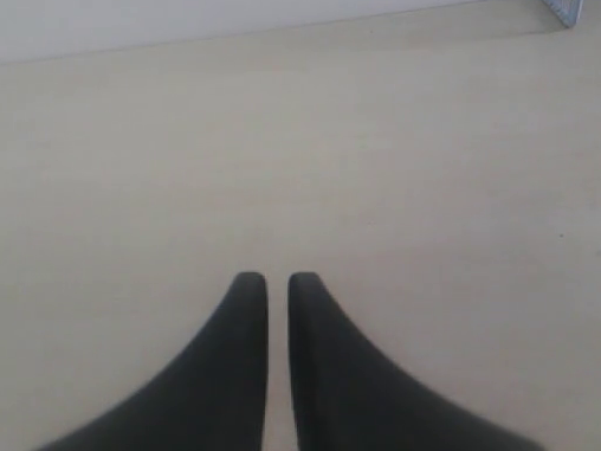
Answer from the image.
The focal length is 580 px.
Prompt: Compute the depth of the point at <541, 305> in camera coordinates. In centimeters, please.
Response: Along the camera's viewing axis, the point at <541, 305> is 31.3 cm out.

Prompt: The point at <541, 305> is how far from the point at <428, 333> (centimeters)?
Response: The distance of the point at <428, 333> from the point at <541, 305> is about 6.1 cm.

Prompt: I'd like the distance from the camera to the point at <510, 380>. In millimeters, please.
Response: From the lens, the point at <510, 380> is about 284 mm away.

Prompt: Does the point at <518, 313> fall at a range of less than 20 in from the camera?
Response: yes

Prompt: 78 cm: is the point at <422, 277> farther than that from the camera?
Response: no

